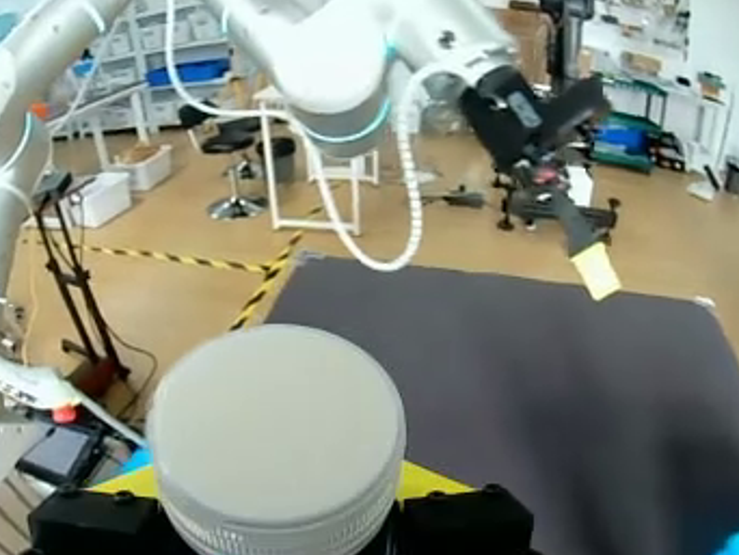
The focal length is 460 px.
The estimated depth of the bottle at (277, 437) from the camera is 2.7 inches.
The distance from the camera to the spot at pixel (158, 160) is 118.1 inches.
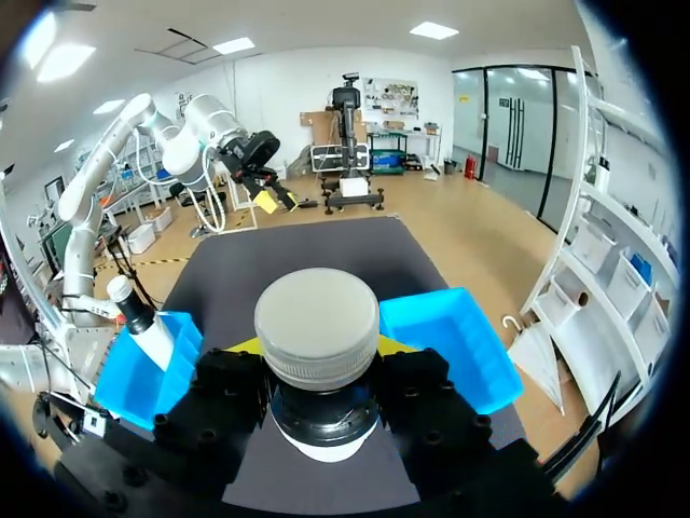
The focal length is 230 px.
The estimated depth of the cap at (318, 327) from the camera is 2.8 inches.
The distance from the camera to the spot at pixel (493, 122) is 119.4 inches.
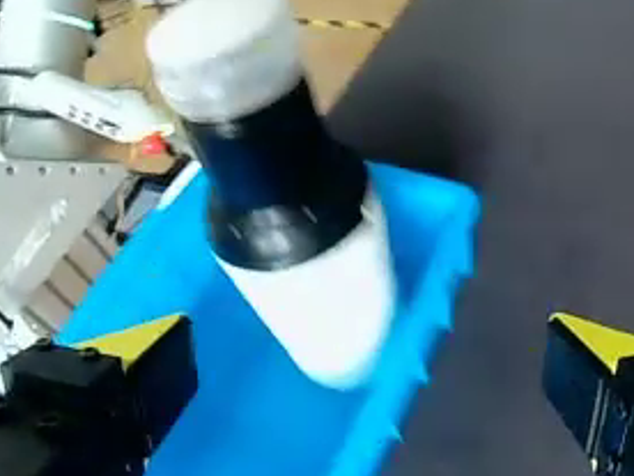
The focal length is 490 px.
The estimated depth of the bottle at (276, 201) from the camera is 5.5 inches.
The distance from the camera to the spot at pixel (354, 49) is 72.5 inches.
